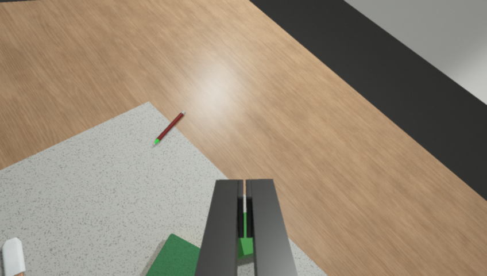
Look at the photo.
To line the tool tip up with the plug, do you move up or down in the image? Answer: Down.
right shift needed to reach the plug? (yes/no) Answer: No.
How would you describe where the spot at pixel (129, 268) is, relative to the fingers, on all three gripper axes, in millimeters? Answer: 145 mm left; 193 mm down; 141 mm forward.
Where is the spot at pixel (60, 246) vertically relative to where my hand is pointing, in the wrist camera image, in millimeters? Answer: 160 mm down.
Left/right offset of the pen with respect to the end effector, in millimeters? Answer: 134 mm left.
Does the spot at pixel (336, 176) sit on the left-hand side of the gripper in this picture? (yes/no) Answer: No.
